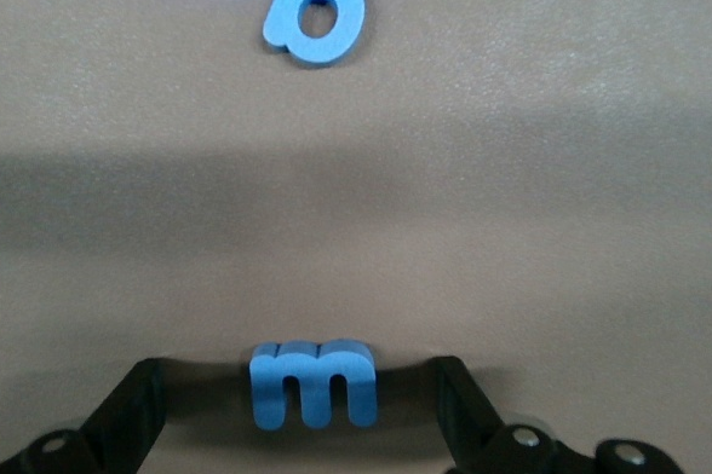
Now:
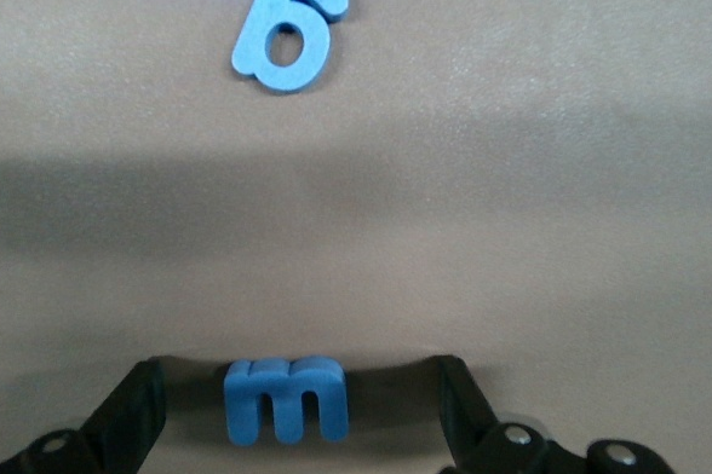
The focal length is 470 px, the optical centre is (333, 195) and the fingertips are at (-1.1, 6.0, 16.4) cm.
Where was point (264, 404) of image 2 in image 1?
[291, 388]
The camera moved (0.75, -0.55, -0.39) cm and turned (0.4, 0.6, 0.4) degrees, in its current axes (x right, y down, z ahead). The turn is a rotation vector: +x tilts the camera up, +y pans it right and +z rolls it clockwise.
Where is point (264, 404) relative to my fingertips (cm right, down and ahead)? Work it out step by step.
In image 1: (291, 388)
Lens distortion: small
Without the rotation = (291, 388) rotated by (-0.4, -0.6, -0.4) degrees = (287, 392)
Parallax in x = 287 - 264 = 23 px
Pixels from centre = 287 - 333 = -46 px
Depth = (focal length * move right - pixels from centre * move ahead) / parallax = (470 * 0.75 - (-46) * (-0.39)) / 23 = (352.5 - 17.94) / 23 = 334.56 / 23 = 14.5 cm
Right of the camera = (x - centre x) * depth / focal length = (264 - 333) * 14.5 / 470 = -2.1 cm
Down from the camera = (y - centre y) * depth / focal length = (404 - 195) * 14.5 / 470 = 6.4 cm
From the fingertips = (right, down, depth) - fingertips = (-2.1, 6.4, 14.5) - (-1.1, 6.0, 16.4) = (-1.0, 0.4, -1.9) cm
Between the fingers? yes
